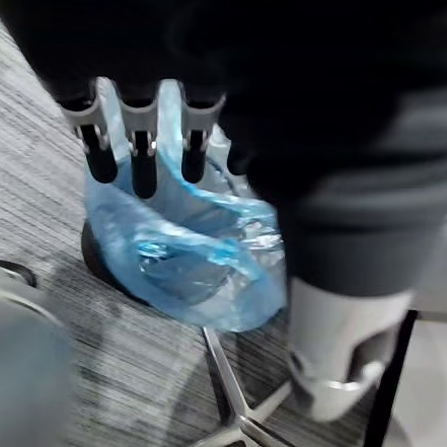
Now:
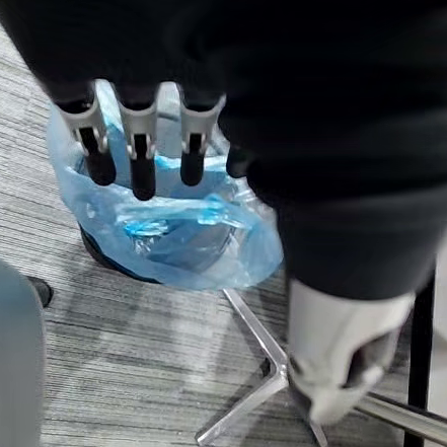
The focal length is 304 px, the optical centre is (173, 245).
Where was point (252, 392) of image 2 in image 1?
[206, 438]
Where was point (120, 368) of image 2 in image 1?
[80, 381]
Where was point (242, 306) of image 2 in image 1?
[217, 348]
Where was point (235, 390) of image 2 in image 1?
[189, 432]
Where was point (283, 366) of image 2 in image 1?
[242, 418]
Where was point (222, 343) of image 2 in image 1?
[188, 379]
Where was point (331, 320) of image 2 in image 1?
on the gripper
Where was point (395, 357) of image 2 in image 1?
[350, 436]
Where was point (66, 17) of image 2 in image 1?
on the gripper
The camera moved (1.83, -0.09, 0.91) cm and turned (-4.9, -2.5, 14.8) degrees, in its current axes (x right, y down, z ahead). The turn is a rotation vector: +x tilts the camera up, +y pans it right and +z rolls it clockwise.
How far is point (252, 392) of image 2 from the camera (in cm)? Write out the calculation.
Same point in image 1: (206, 438)
Lens distortion: small
Without the rotation = (206, 438) rotated by (4.9, 2.5, -14.8) degrees = (261, 389)
Disparity in x = 261 - 252 = 9 px, too small to triangulate
Estimated depth ≈ 61.9 cm
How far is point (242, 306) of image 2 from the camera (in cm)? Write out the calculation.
Same point in image 1: (217, 348)
Lens distortion: small
Without the rotation = (217, 348) rotated by (4.9, 2.5, -14.8) degrees = (251, 305)
Disparity in x = 251 - 242 = 9 px, too small to triangulate
Estimated depth ≈ 64.0 cm
